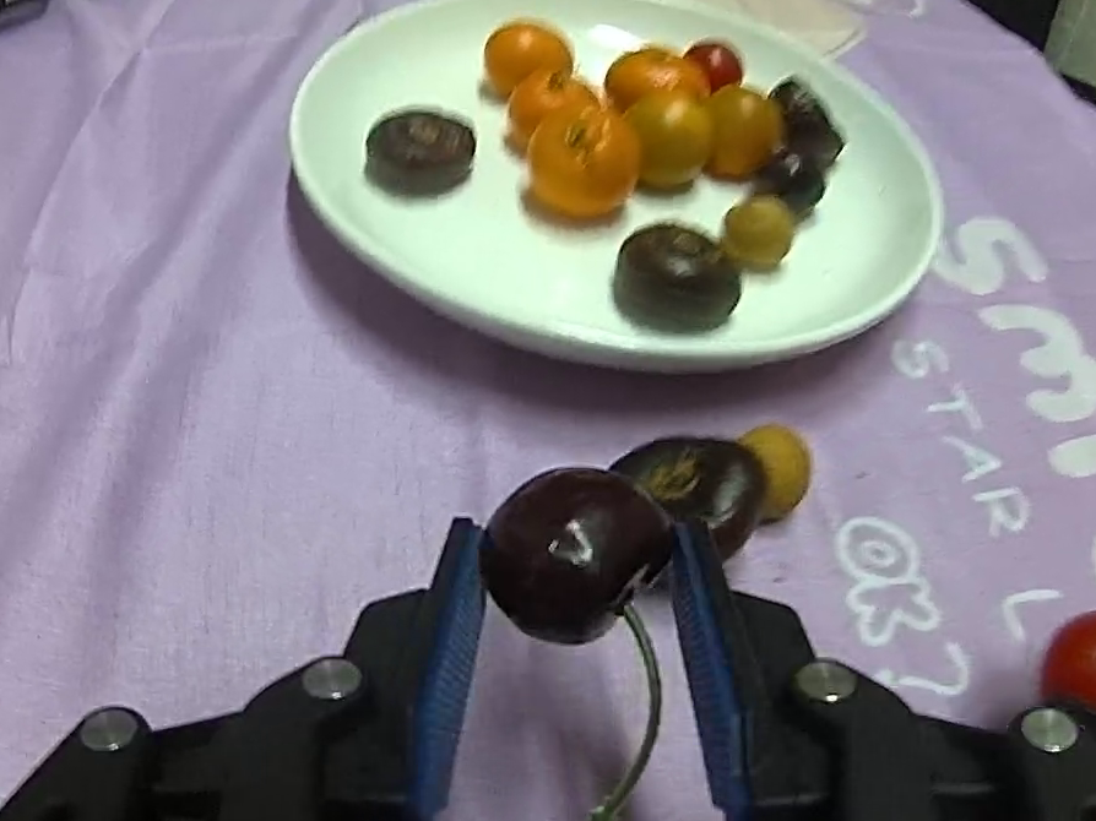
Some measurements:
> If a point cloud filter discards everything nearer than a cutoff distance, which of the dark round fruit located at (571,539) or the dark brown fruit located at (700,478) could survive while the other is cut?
the dark brown fruit
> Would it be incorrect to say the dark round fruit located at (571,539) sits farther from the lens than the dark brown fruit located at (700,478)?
yes
